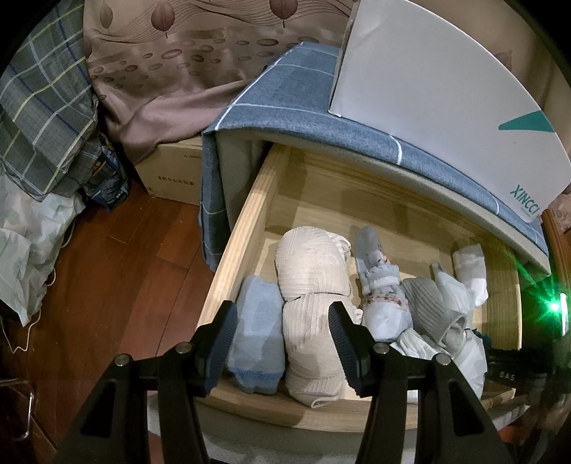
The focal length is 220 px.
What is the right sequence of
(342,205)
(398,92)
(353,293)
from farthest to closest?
(342,205)
(353,293)
(398,92)

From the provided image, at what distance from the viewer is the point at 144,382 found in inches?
2.34

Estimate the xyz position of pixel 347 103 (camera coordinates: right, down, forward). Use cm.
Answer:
(5.1, -11.1, 14.0)

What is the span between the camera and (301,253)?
0.613 feet

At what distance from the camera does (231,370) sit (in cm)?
14.5

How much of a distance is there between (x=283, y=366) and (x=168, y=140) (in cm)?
51.8

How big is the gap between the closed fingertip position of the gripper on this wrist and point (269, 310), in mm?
47

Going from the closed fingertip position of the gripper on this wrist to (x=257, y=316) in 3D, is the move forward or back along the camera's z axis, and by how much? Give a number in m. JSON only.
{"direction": "forward", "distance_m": 0.038}

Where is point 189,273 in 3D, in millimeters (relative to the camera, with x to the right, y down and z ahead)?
(-252, 73, 558)

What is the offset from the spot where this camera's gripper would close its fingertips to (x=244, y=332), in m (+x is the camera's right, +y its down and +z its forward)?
(-0.029, 0.032, 0.030)

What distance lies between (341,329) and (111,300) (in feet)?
2.212

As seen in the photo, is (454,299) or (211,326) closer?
(211,326)

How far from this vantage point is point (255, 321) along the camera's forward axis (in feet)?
0.546

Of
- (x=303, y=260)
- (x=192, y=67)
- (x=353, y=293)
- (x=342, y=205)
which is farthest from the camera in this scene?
(x=192, y=67)

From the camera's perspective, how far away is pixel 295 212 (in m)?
0.277

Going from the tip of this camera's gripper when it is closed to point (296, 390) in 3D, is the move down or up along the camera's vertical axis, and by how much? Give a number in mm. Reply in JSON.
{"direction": "down", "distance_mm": 79}

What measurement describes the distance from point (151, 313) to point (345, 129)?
596mm

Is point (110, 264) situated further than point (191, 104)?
Yes

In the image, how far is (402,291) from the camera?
0.207m

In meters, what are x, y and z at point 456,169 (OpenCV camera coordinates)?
(0.164, -0.072, 0.148)

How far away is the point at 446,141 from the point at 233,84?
489 millimetres

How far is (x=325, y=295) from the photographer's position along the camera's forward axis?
0.544ft

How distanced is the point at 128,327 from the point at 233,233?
0.536 m

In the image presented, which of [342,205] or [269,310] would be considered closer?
[269,310]

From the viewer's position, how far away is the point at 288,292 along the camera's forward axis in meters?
0.178

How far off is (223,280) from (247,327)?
0.042 metres

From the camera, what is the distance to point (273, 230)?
0.263 meters
